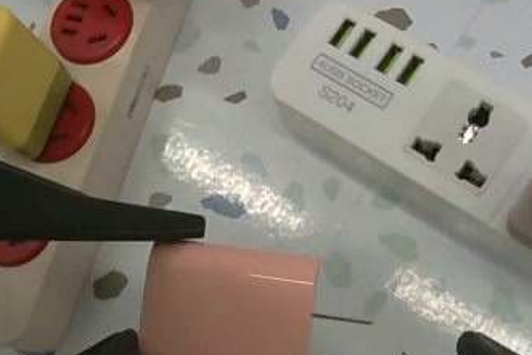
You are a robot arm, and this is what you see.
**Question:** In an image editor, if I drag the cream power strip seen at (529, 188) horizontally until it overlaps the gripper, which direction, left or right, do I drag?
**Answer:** Left

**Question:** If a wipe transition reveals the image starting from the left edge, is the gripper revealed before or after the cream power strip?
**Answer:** Before

